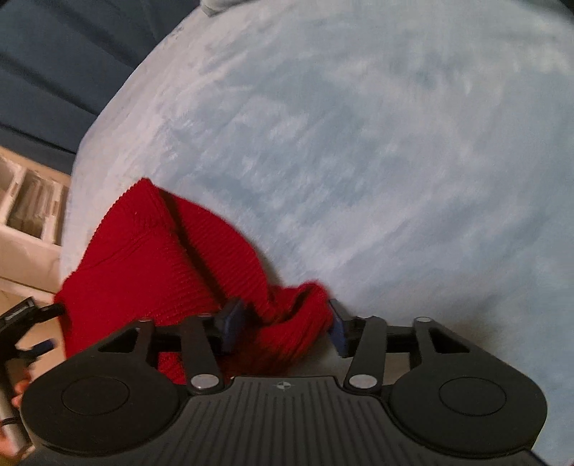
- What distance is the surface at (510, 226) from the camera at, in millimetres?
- 125 mm
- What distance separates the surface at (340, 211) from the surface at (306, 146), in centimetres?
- 7.5 cm
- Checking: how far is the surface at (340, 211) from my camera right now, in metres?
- 0.189 m
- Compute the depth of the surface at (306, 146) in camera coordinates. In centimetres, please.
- 22.6 cm
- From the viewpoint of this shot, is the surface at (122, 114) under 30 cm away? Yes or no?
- no
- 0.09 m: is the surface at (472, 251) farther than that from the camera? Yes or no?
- yes
